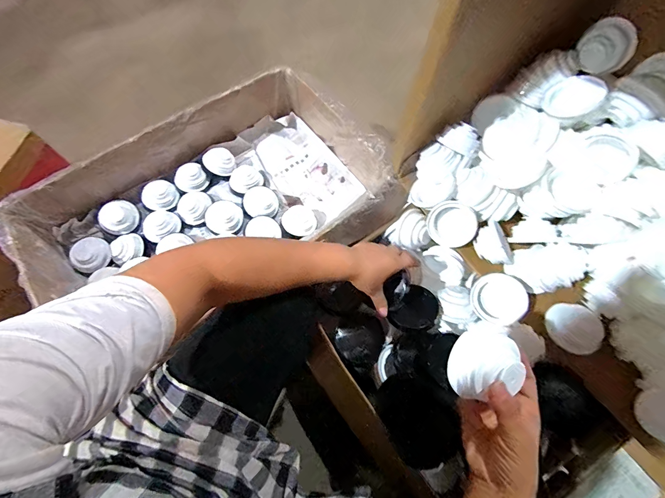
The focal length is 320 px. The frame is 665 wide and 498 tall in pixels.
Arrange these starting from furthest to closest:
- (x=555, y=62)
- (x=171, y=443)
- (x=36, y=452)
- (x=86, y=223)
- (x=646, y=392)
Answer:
(x=86, y=223) → (x=555, y=62) → (x=646, y=392) → (x=171, y=443) → (x=36, y=452)

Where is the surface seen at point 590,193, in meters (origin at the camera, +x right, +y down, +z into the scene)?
(0.409, -0.089, 0.512)

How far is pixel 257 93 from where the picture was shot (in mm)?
786

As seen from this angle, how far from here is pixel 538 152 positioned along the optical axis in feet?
1.736

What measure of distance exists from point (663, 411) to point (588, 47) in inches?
22.08

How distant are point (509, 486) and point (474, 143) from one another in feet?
1.672

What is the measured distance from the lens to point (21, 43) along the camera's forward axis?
3.826 feet

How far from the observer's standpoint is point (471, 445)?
0.334 meters

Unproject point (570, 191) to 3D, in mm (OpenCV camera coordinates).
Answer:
(386, -93, 524)

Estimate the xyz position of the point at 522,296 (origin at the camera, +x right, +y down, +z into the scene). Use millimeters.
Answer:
(300, 75, 510)

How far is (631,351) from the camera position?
0.472 metres

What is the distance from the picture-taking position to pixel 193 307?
1.095ft

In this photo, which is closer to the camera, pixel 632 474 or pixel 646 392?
pixel 646 392

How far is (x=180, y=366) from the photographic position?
48.7cm

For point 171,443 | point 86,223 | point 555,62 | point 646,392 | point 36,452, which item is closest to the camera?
point 36,452

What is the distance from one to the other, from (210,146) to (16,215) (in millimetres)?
410

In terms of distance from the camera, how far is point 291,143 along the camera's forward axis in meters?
0.873

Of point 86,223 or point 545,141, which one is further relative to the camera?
point 86,223

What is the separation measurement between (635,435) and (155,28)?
1.888m

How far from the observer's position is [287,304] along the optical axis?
1.862ft

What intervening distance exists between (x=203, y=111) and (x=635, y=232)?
32.92 inches

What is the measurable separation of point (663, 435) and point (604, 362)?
106 mm

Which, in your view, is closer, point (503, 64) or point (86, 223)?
point (503, 64)
